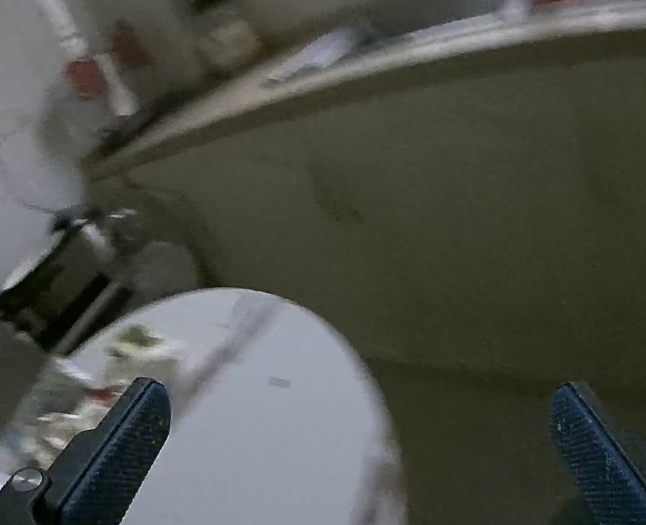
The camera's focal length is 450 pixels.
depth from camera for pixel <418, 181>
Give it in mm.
Around 678 mm.

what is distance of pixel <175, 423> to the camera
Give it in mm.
Roughly 357 mm.

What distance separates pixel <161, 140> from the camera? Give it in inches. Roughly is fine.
Looks like 36 in.

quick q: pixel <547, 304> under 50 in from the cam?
Yes

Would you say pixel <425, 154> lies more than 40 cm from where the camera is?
Yes

